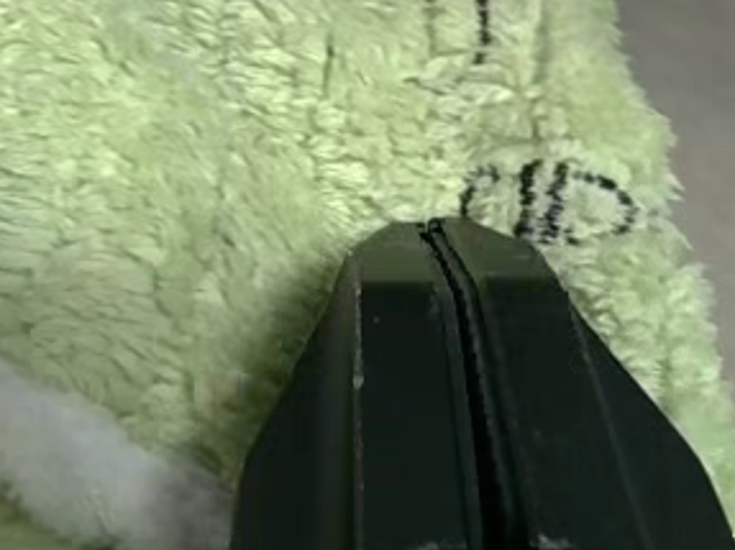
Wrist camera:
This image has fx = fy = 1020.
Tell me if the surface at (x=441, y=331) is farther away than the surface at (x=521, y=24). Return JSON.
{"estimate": false}
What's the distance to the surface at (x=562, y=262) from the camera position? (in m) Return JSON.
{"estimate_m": 0.102}
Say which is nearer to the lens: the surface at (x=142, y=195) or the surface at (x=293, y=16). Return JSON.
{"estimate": "surface at (x=142, y=195)"}
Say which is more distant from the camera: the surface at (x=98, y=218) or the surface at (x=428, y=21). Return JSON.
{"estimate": "surface at (x=428, y=21)"}
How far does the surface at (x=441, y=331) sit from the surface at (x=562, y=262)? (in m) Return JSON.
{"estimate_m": 0.031}
